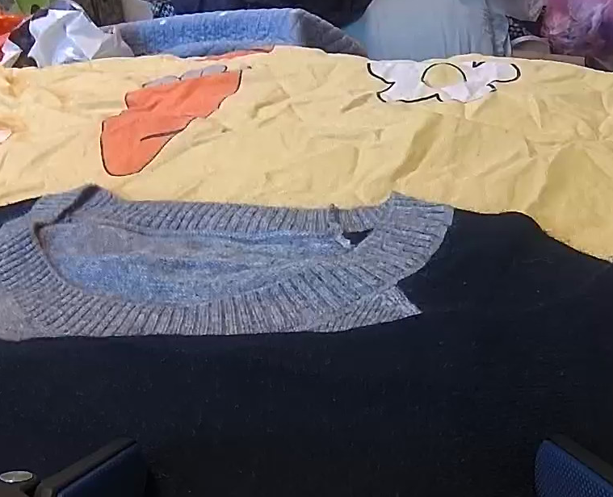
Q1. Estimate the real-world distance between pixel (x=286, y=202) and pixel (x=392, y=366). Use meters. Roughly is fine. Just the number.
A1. 0.13

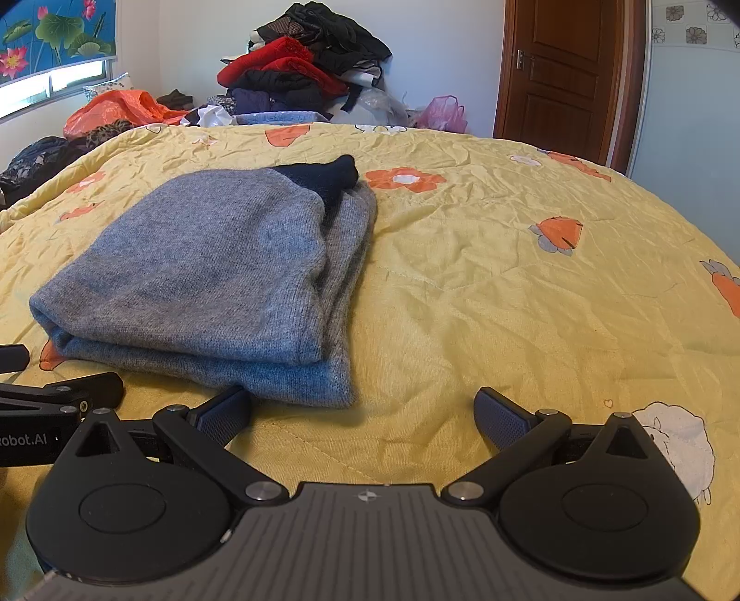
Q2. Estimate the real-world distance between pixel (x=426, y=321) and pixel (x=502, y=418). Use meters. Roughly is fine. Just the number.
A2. 0.09

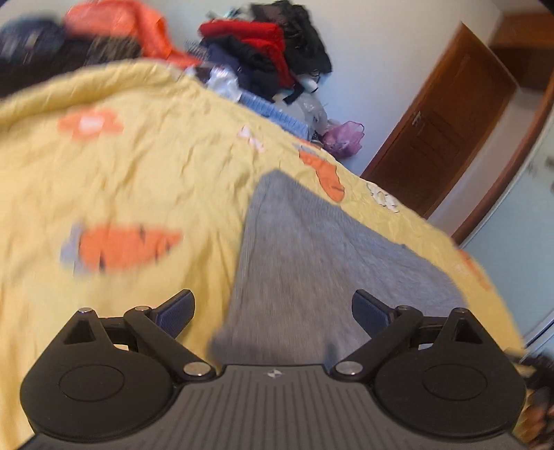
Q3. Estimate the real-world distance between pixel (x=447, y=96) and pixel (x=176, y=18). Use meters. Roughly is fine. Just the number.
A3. 2.55

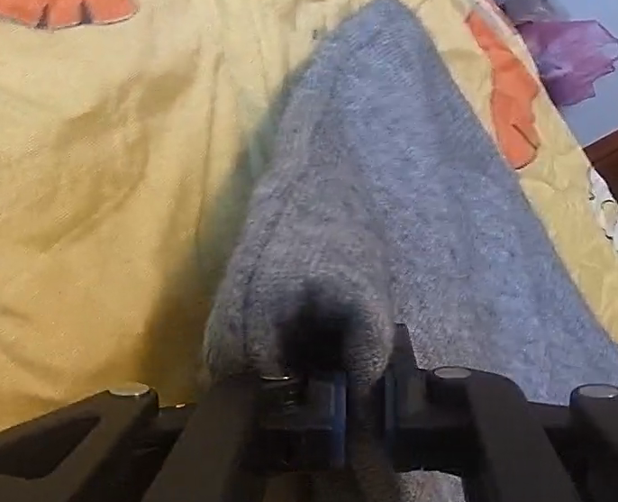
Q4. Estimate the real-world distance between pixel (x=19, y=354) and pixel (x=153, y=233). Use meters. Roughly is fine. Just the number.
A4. 0.05

